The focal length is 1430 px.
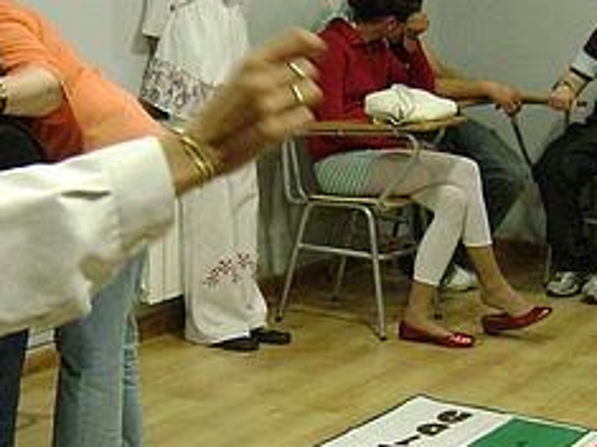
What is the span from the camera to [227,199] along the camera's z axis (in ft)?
14.9

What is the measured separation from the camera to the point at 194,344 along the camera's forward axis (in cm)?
455

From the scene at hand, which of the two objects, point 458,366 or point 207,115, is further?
point 458,366

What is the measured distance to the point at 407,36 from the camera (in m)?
5.01

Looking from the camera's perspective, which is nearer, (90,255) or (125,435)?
(90,255)

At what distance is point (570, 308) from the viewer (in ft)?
16.6

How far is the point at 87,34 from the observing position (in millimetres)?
4302

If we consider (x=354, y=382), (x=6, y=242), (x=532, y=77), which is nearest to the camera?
(x=6, y=242)

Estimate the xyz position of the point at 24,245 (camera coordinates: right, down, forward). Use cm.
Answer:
(-17, 1, 91)

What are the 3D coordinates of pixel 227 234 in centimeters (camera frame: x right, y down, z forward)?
(-22, 4, 452)

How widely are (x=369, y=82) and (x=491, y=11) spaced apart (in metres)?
1.37

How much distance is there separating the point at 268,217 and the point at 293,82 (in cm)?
415

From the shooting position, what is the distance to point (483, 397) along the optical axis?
4035 millimetres

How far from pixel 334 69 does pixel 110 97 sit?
1714 millimetres

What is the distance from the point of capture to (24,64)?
304 cm

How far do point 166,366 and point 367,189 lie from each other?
2.91ft

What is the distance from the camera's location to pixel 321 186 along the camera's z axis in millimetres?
4775

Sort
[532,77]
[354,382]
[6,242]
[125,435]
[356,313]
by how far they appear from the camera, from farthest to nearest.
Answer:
[532,77] → [356,313] → [354,382] → [125,435] → [6,242]

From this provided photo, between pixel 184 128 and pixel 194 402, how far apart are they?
9.97 ft

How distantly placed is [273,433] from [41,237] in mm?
2880

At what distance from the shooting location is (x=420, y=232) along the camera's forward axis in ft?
17.8

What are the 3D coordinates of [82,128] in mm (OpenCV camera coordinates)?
(-450, -201, 3088)

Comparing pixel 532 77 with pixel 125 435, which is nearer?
pixel 125 435
